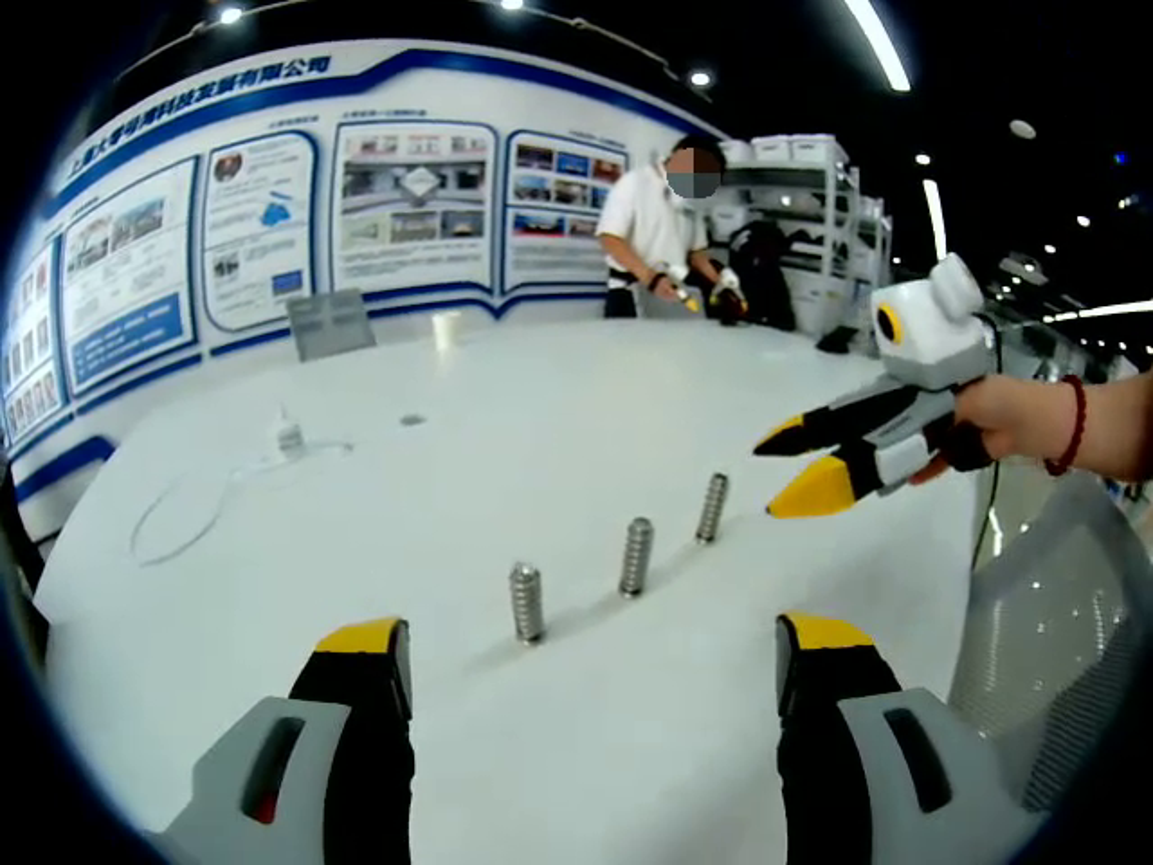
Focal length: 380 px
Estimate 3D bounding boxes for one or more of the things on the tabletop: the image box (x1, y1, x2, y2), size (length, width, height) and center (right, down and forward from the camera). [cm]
1. metal spring: [510, 562, 544, 645]; [1.4, 0.9, 5.8]; [-2.6, 9.4, 18.4] cm
2. metal spring: [620, 517, 654, 598]; [1.4, 0.8, 5.7]; [3.6, 8.0, 22.1] cm

